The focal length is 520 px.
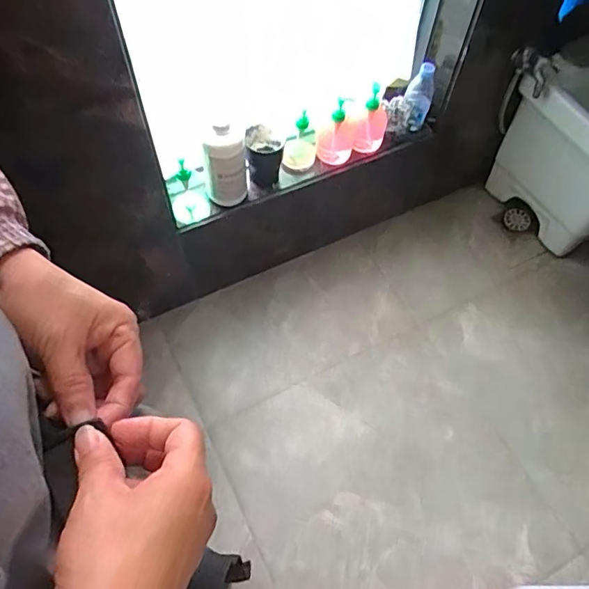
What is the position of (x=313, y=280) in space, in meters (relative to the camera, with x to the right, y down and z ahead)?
(0.052, -0.037, 1.395)

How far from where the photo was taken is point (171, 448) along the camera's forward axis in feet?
0.85

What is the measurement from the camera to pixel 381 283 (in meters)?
1.39

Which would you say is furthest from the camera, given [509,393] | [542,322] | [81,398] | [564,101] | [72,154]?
[542,322]

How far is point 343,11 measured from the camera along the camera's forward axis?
653 millimetres

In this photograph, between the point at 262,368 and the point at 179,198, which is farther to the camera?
the point at 262,368

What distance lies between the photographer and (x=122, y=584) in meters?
0.20

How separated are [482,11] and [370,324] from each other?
726 millimetres

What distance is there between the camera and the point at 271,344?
1.31m

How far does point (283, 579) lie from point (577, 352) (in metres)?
0.89

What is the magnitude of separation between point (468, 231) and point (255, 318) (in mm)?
642

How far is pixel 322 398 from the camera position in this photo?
1.24m

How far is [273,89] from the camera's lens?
0.96 m

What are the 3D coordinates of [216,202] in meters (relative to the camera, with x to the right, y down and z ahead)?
(-0.170, -0.200, 1.122)

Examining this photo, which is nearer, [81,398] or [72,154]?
[81,398]

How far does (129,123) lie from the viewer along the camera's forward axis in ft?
2.74

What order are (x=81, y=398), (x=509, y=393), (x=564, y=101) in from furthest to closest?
(x=509, y=393) > (x=564, y=101) > (x=81, y=398)

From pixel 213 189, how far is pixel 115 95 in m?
0.35

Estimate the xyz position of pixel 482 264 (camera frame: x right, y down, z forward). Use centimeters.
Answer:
(49.8, -8.0, 136.6)

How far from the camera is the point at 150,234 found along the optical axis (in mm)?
1031

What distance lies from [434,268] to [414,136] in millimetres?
355

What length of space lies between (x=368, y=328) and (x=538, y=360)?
417mm
